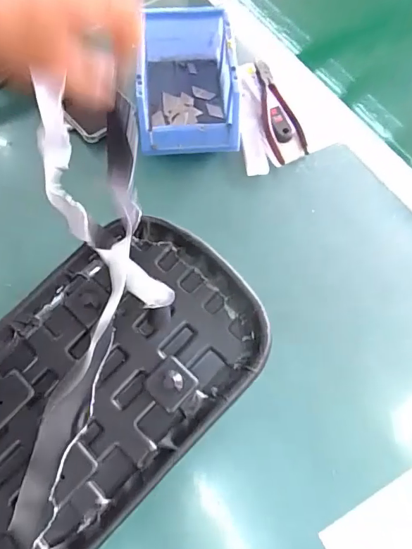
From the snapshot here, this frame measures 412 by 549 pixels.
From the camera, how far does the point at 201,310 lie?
0.396m

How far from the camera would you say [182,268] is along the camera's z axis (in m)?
0.407

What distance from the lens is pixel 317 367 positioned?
19.57 inches

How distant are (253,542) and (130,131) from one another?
41.4cm

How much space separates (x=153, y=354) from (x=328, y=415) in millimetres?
214

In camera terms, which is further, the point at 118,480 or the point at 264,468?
the point at 264,468

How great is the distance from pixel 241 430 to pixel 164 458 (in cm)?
17.3

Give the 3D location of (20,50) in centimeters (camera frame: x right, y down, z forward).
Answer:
(-12.3, -14.9, 28.6)

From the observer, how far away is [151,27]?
0.573 m

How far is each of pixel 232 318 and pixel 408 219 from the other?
0.928 ft

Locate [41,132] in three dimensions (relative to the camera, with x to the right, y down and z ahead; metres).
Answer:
(-0.163, -0.140, 0.429)

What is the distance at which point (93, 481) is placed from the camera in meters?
0.352

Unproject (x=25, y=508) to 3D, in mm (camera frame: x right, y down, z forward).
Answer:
(-136, 175, 331)

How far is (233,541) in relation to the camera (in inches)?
18.07

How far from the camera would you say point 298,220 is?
0.542 m

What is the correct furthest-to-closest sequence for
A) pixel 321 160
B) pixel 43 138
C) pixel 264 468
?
pixel 321 160, pixel 264 468, pixel 43 138

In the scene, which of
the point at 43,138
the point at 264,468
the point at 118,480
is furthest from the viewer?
the point at 264,468

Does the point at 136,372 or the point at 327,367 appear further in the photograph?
the point at 327,367

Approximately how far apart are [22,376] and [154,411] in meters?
0.116

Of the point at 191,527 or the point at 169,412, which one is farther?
the point at 191,527

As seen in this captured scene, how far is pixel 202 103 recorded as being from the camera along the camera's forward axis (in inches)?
23.72

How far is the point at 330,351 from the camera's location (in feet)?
1.648

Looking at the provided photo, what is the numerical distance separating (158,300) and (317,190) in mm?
278
